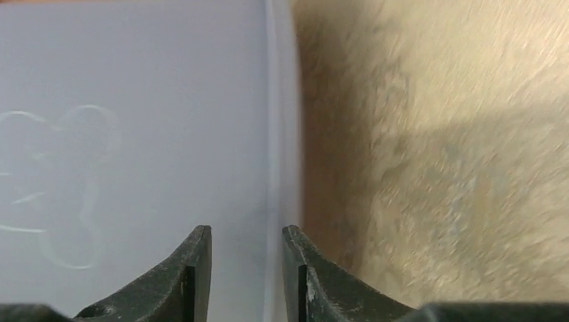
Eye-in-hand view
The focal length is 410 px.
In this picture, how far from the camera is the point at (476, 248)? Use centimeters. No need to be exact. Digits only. 11
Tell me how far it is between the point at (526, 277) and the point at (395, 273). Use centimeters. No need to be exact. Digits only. 6
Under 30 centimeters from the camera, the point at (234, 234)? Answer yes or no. yes
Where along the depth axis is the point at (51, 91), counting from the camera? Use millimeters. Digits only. 159
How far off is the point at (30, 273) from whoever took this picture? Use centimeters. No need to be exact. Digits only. 15
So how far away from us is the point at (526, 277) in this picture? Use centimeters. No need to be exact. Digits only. 10
